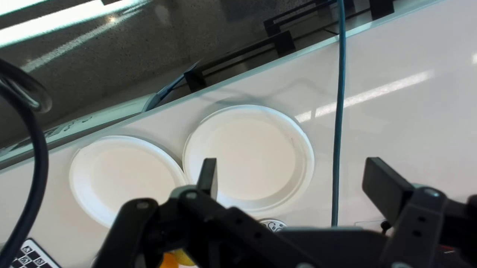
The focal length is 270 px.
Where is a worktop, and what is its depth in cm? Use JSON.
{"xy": [410, 130], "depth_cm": 43.9}
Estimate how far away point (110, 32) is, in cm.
147.2
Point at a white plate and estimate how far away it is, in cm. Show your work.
Position in the image: (249, 156)
Edges: (198, 125), (305, 191)
Span in the image = sqrt((305 - 198)^2 + (191 - 125)^2) = 126 px
Real span ≈ 22.4 cm
Distance = focal length * real span / span in the image = 270 * 22.4 / 126 = 48.0 cm
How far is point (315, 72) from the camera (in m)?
0.41
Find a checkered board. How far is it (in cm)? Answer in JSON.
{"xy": [31, 257], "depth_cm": 61.4}
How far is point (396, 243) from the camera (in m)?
0.08
